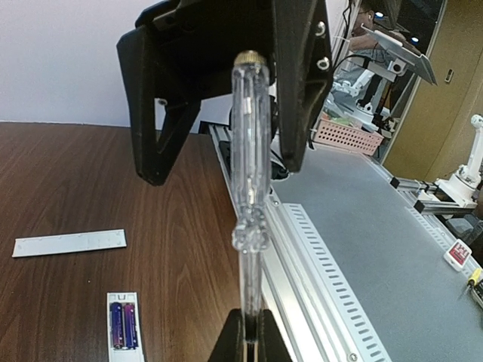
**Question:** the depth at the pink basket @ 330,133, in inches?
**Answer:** It's about 30.0 in away.

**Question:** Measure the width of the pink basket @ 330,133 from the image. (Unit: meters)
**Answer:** Around 0.074 m, I'd say.

